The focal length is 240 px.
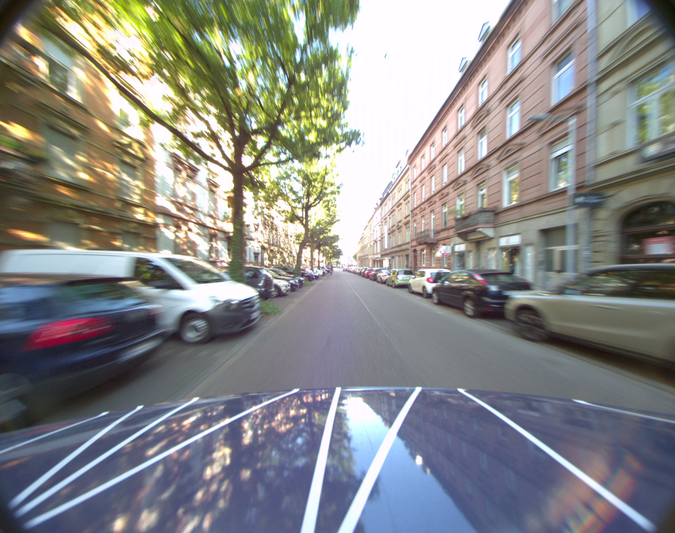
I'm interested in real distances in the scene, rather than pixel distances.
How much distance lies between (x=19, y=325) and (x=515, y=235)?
1627 cm

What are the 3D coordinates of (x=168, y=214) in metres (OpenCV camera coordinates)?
(-10.16, -3.25, 14.12)

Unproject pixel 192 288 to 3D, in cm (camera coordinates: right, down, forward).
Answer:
(-301, 40, 487)

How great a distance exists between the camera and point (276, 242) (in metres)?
40.6

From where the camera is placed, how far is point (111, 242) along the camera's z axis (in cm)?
1092

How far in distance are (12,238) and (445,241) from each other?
79.0 ft

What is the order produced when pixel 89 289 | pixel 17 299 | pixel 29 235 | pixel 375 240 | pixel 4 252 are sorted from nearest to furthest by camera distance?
pixel 17 299
pixel 89 289
pixel 4 252
pixel 29 235
pixel 375 240

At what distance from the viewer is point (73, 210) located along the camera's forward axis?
9226mm

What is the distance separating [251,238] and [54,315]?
26.8 m

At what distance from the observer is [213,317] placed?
4631mm

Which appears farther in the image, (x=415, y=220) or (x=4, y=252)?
(x=415, y=220)

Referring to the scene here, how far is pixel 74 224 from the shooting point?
9386mm

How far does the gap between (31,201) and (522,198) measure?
20329 mm

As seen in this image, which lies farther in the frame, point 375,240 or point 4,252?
point 375,240

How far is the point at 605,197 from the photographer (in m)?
8.34

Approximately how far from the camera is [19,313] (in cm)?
226

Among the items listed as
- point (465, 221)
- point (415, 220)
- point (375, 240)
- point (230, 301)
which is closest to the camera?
point (230, 301)

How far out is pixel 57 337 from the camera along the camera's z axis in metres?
2.31

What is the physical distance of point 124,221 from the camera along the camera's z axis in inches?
449

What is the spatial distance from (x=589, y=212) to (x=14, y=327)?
14273mm

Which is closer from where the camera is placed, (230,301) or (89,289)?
(89,289)

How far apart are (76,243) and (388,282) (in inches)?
707

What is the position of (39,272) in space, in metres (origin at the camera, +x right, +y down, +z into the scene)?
(-5.96, 0.07, 4.72)
